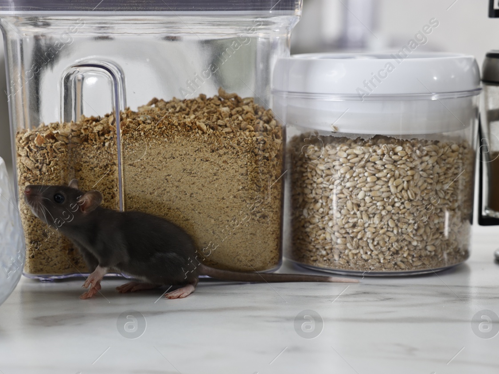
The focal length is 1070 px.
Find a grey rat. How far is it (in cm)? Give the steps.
Location: (134, 244)
Endpoints: (27, 202), (356, 281)
Size in pixels = sqrt((356 - 27)**2 + (281 - 202)**2) = 338 px
Actual size ~ 19.8 cm
Distance from the camera = focal length * actual size / size in pixels = 1070 * 19.8 / 338 = 62.7 cm
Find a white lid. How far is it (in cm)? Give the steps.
Location: (377, 74)
Endpoints: (273, 75), (477, 72)
Size in pixels = sqrt((477 - 273)**2 + (75 - 72)**2) = 204 px
Actual size ~ 12.2 cm
Distance from the camera = focal length * actual size / size in pixels = 1070 * 12.2 / 204 = 64.0 cm
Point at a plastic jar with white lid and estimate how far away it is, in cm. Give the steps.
Location: (379, 159)
Endpoints: (371, 54), (390, 273)
Size in pixels = sqrt((390 - 371)**2 + (273 - 54)**2) = 220 px
Actual size ~ 13.3 cm
Distance from the camera = focal length * actual size / size in pixels = 1070 * 13.3 / 220 = 64.7 cm
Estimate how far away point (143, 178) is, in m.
0.647
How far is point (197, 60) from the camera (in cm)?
64.6
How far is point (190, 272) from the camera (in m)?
0.639
